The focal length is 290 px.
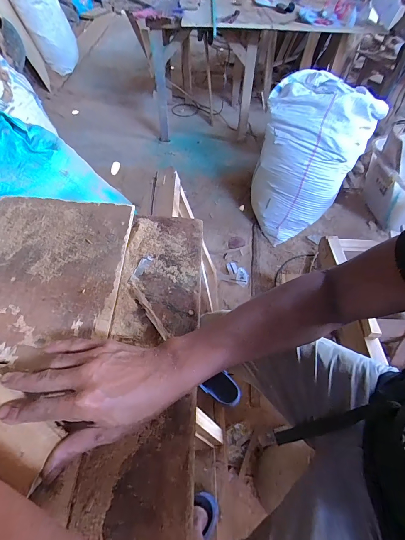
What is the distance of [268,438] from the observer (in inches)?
40.67

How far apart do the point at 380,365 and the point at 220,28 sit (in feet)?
5.314

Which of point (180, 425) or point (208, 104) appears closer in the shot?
point (180, 425)

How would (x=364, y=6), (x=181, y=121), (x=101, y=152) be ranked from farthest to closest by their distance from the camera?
(x=181, y=121)
(x=101, y=152)
(x=364, y=6)

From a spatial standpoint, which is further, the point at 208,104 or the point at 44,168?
the point at 208,104

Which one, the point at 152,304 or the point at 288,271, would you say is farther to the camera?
the point at 288,271

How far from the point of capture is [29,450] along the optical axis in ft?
0.931

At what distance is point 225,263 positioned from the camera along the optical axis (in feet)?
5.020

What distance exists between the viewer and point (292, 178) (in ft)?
4.368

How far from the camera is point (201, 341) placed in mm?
333

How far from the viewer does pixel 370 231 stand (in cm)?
157.9

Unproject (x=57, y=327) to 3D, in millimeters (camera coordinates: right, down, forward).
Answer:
(-189, 74, 388)

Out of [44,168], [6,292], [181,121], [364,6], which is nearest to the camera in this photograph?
[6,292]

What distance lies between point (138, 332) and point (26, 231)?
26.3cm

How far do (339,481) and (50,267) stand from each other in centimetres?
56.0

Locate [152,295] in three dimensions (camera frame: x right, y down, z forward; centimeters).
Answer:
(-7.4, 3.7, 43.7)

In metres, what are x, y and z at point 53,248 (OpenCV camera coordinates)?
(-0.233, -0.034, 0.466)

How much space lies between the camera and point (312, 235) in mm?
1604

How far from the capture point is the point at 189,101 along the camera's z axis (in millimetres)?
2297

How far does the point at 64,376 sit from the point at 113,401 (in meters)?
0.058

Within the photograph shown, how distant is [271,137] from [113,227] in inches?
39.50

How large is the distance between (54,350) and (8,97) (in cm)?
126.5

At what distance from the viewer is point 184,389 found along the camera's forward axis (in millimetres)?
311
